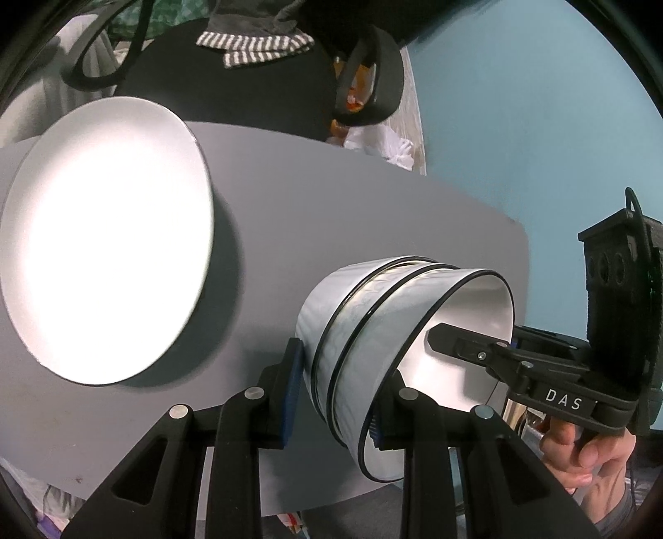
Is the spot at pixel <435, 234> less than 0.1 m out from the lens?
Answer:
Nope.
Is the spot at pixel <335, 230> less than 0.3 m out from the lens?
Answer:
Yep.
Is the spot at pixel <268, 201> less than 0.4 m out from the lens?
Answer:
Yep.
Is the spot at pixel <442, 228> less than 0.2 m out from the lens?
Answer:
Nope.
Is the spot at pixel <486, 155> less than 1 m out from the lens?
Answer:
Yep.
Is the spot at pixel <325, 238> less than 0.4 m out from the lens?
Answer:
Yep.
